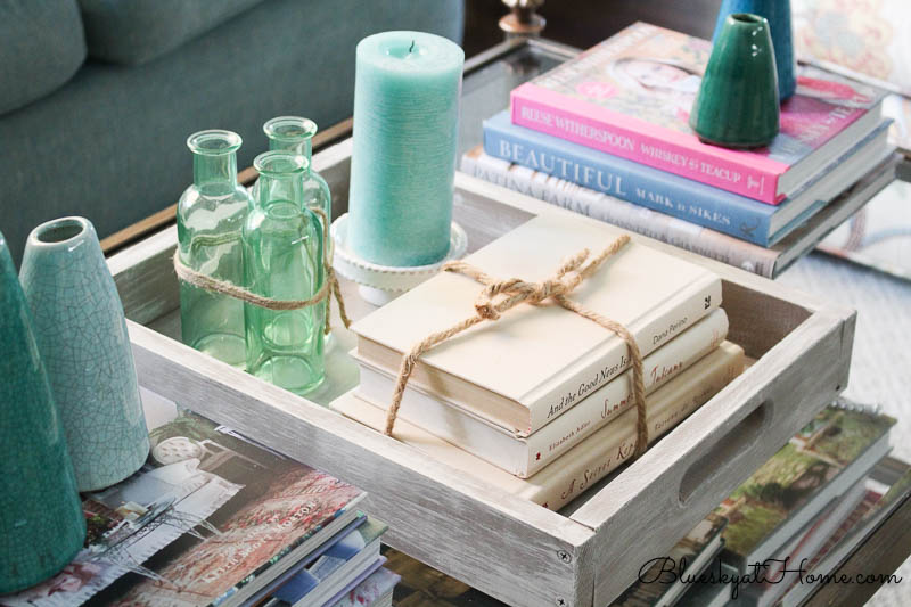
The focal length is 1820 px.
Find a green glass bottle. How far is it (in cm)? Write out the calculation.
Location: (282, 276)
Endpoints: (278, 150), (289, 390)
Apparent span = √((289 - 278)² + (390 - 150)²) = 240 px
Physical span ≈ 15.6 cm
Distance from the camera = focal length · physical span / apparent span = 1820 · 15.6 / 240 = 118.3 cm
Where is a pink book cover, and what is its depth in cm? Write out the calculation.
Location: (662, 98)
Endpoints: (518, 88), (856, 119)
Apparent span = √((856 - 518)² + (119 - 88)²) = 339 px
Physical span ≈ 26.7 cm
Distance from the camera = focal length · physical span / apparent span = 1820 · 26.7 / 339 = 143.3 cm
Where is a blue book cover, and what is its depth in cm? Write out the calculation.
Location: (645, 182)
Endpoints: (484, 141), (802, 220)
Apparent span = √((802 - 484)² + (220 - 141)²) = 328 px
Physical span ≈ 25.0 cm
Distance from the camera = focal length · physical span / apparent span = 1820 · 25.0 / 328 = 138.7 cm
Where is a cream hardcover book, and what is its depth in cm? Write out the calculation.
Location: (590, 448)
Endpoints: (337, 410), (740, 372)
Apparent span = √((740 - 337)² + (410 - 372)²) = 405 px
Physical span ≈ 25.4 cm
Distance from the camera = focal length · physical span / apparent span = 1820 · 25.4 / 405 = 114.1 cm
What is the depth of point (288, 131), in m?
1.199
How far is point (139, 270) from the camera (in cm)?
125.9
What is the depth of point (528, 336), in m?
1.121
